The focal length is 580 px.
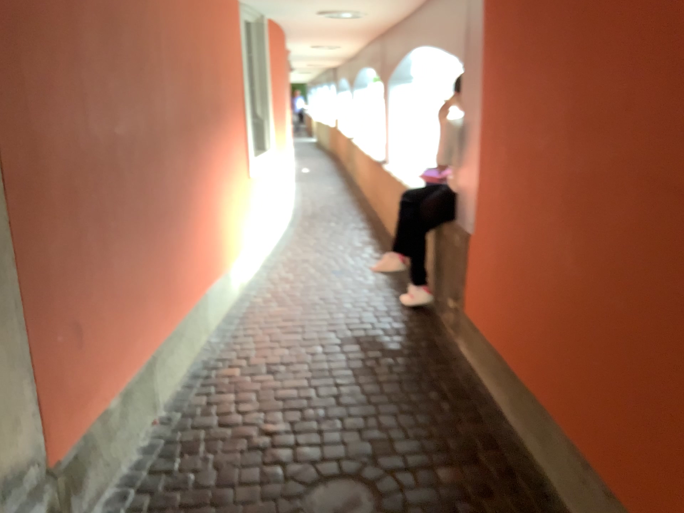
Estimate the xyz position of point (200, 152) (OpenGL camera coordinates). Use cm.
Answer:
(-72, 56, -307)

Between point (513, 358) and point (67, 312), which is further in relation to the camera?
point (513, 358)

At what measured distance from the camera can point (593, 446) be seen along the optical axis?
1.81 metres

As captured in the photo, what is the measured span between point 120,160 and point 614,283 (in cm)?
171

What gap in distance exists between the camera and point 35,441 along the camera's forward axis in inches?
63.2

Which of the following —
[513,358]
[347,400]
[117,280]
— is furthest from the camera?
[347,400]

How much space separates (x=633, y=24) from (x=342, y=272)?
329 centimetres

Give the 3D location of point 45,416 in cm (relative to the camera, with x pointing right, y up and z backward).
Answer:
(-83, -46, -165)

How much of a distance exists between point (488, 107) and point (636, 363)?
157 cm

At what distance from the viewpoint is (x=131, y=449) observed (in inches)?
86.5

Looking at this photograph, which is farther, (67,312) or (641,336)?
(67,312)

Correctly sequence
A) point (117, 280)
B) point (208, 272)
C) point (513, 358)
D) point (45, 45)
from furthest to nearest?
point (208, 272) > point (513, 358) > point (117, 280) > point (45, 45)

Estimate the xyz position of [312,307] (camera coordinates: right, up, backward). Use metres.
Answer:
(-0.16, -0.34, -3.87)

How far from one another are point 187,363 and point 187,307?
28 centimetres

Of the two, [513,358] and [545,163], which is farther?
[513,358]

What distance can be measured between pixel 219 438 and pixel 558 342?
54.8 inches

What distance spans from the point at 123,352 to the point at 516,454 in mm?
1550

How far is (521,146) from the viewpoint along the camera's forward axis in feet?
7.67

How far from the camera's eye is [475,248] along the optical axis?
3008 mm

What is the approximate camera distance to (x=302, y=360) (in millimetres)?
3078

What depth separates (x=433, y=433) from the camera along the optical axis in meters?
2.39

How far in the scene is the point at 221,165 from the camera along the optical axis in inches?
137

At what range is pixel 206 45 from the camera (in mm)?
3088
